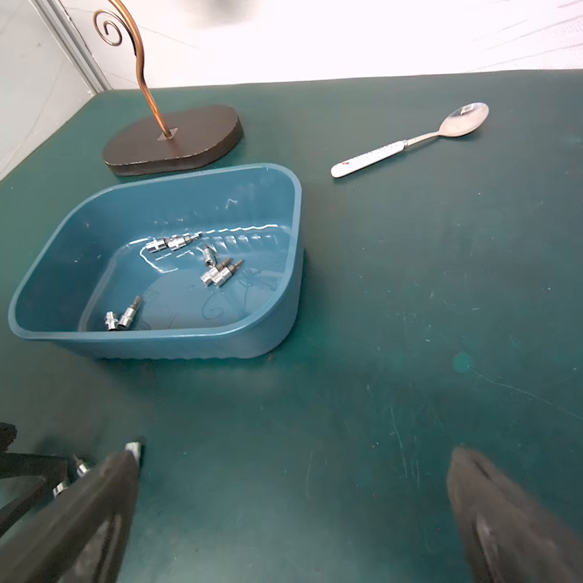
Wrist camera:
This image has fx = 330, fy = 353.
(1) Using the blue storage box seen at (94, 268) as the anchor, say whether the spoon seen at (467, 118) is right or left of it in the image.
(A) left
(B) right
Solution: (B) right
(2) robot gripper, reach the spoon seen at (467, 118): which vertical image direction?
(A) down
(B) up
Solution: (B) up
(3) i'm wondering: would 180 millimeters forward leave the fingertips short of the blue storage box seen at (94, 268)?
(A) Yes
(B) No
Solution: (A) Yes
